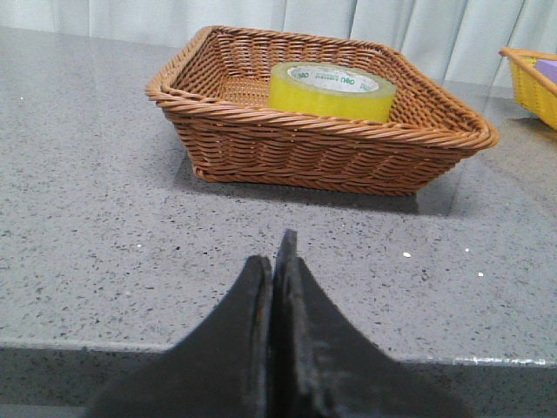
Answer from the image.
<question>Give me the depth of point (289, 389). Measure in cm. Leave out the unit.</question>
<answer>7.4</answer>
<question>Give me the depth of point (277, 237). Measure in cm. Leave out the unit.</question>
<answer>26.3</answer>
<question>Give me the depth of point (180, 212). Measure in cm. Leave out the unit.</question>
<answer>27.4</answer>
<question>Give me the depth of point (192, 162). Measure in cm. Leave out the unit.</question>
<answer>30.9</answer>
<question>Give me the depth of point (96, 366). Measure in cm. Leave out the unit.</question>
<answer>18.0</answer>
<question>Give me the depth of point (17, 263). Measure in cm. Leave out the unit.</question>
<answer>21.5</answer>
